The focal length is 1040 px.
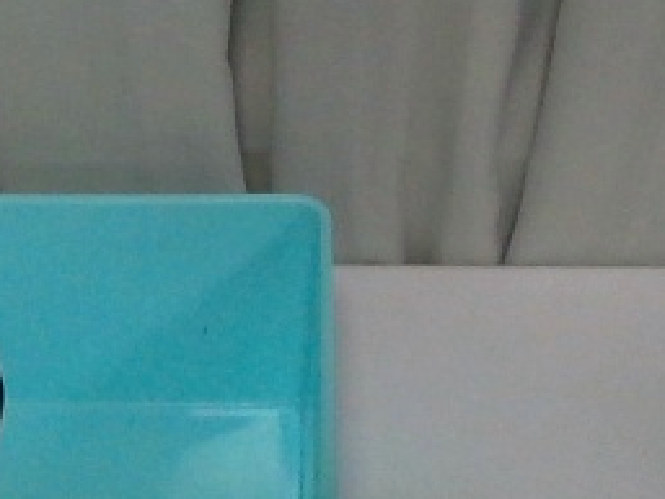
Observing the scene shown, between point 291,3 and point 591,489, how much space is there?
226mm

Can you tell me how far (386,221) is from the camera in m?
0.500

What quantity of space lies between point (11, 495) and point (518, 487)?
0.644ft

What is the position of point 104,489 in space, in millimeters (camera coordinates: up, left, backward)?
(-91, 88, -407)

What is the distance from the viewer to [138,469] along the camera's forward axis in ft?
1.361

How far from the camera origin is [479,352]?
47.8cm

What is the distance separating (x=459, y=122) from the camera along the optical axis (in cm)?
45.9

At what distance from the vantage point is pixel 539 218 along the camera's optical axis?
0.502 meters

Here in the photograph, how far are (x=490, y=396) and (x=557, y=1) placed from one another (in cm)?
17.2

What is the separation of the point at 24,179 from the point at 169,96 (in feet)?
0.285

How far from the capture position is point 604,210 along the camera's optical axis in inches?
19.70

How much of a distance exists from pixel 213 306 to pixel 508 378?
141mm

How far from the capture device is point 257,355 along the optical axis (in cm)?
42.1

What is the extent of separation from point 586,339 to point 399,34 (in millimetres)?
168

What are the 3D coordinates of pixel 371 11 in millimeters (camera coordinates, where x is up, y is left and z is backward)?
(98, -16, -418)

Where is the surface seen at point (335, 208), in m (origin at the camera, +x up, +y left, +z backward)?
(0.020, -0.001, -0.492)

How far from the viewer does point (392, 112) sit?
0.456 metres

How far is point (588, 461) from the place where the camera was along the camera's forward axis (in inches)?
17.01
